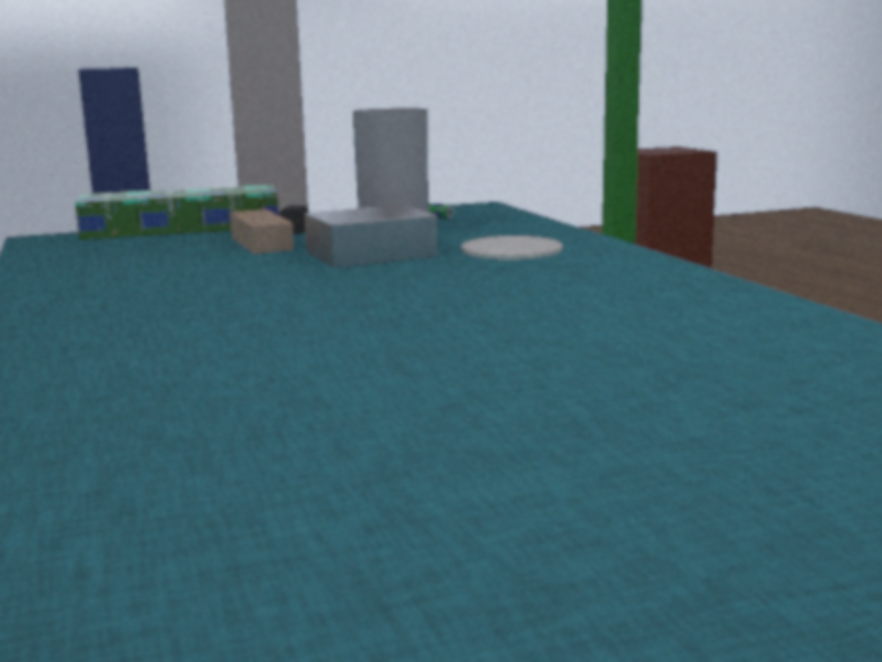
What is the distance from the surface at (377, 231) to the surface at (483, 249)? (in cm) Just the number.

11.1

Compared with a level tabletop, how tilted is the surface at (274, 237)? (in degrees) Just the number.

90

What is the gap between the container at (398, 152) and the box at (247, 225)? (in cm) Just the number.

8.1

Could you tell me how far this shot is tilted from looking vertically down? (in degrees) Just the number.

75

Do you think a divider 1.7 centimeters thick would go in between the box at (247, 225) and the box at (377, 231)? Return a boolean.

true

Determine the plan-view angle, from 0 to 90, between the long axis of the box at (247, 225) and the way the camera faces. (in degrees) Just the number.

24

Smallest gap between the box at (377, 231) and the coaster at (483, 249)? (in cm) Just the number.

3.1

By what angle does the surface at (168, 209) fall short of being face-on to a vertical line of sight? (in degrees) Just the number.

90

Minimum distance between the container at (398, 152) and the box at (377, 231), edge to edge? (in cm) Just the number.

1.1

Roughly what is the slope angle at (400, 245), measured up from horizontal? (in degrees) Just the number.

90

